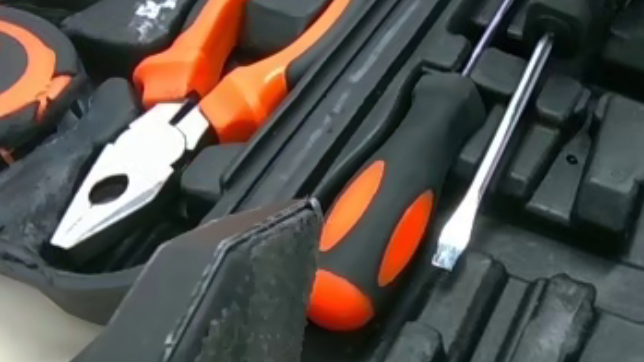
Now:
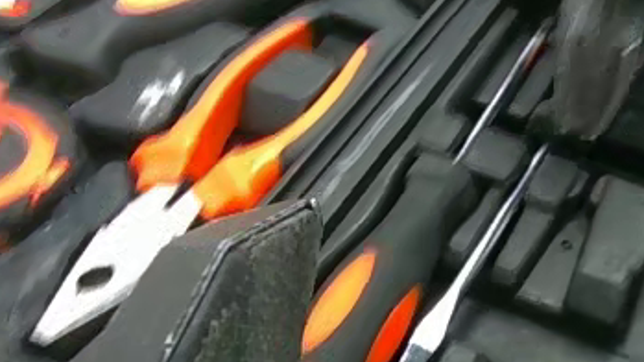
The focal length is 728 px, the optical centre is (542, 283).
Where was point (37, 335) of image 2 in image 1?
[55, 243]
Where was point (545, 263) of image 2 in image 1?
[552, 175]
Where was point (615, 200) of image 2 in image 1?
[618, 117]
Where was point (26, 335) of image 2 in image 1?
[44, 242]
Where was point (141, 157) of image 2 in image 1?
[143, 73]
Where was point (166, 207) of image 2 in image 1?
[174, 122]
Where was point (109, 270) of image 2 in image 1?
[122, 180]
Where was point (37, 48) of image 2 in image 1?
out of view
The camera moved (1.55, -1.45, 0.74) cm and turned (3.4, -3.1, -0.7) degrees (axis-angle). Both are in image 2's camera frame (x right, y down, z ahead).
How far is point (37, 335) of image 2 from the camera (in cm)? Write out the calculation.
Same point in image 1: (55, 243)
Lens distortion: too large to triangulate
Depth by eye ≈ 19.0 cm
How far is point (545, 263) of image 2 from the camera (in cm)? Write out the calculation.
Same point in image 1: (552, 175)
Lens distortion: small
With the camera's turn undone = (552, 175) rotated by (-3.4, 3.1, 0.7) degrees = (592, 219)
Shift in x = 592 − 545 = 47 px
Pixels from centre = 592 − 542 = 50 px
Depth = (focal length × move right − pixels from centre × move ahead) ÷ shift = (728 × 1.55 − 50 × 0.74) ÷ 47 = (1128.4 − 37) ÷ 47 = 1091.4 ÷ 47 = 23.2 cm
